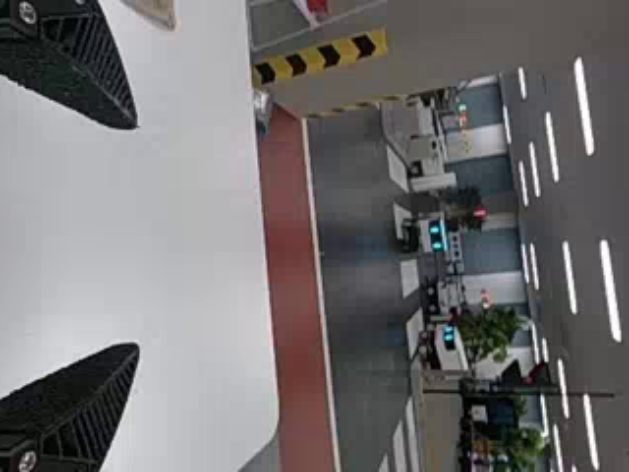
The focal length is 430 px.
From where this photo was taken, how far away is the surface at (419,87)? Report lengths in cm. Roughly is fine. 276
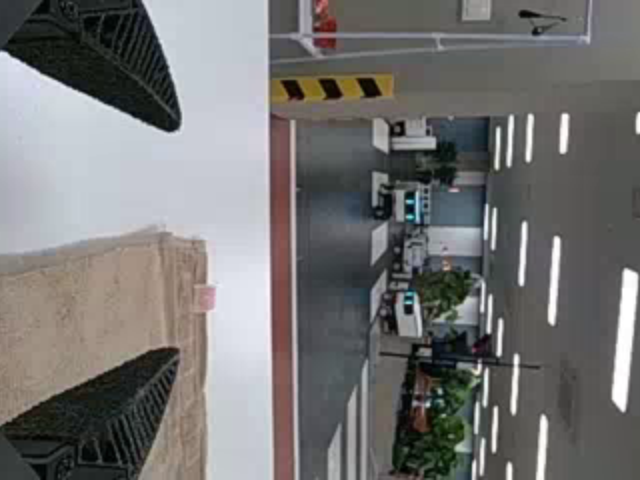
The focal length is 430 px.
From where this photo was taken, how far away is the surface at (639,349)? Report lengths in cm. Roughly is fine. 339
